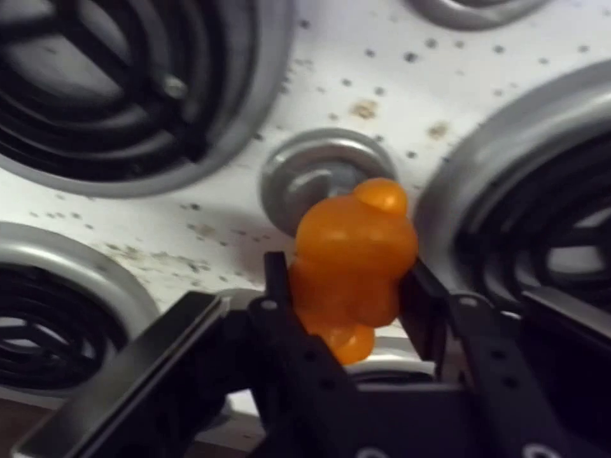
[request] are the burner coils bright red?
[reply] no, they're black
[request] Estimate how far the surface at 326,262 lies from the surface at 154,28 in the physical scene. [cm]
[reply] 9.0 cm
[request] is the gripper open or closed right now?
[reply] closed around the orange thing
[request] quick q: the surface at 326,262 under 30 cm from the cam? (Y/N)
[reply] Y
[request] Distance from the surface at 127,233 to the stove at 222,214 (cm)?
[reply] 4.5 cm
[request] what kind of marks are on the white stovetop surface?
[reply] dark specks and brownish stains
